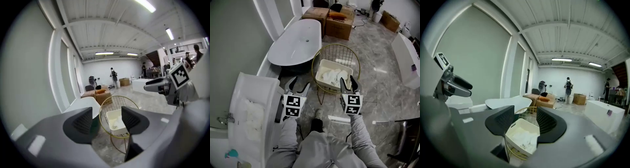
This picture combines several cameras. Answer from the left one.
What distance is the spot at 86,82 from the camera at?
Around 147.6 inches
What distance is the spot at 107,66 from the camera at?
Around 156.9 inches
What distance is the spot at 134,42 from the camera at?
Around 85.0 inches
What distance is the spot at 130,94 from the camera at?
Around 85.8 inches
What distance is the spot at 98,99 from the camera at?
Around 66.7 inches
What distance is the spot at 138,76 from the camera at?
Around 183.6 inches
